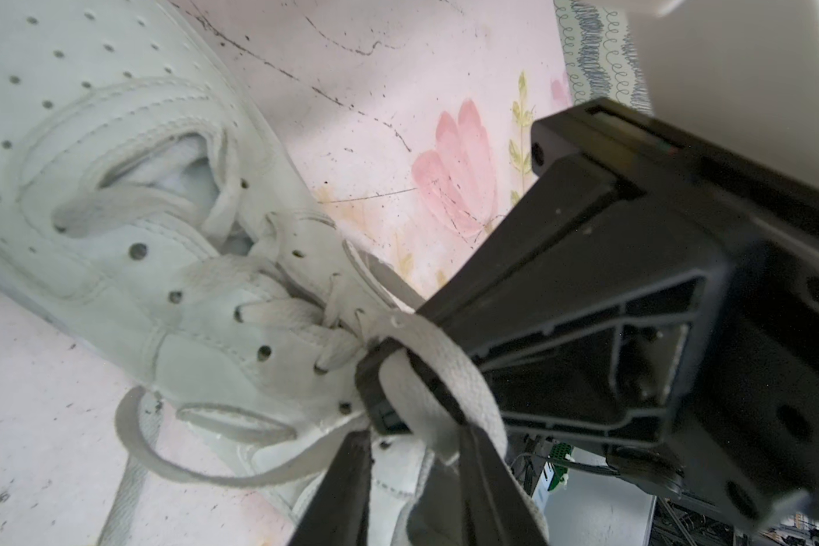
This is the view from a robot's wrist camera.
Q1. Tell me whether the shoe is above or below the gripper axis in the wrist view, and how far. In cm, please. Just the number. Positive means down.
A1. -6.6

Q2. How far to go forward till I'm level with the shoe (cm)? Just the number.
A2. 2.7

Q3. how far left-right is the shoe relative to the hand
In cm, please. Just the number. Use signs: + is right.
A3. -7.9

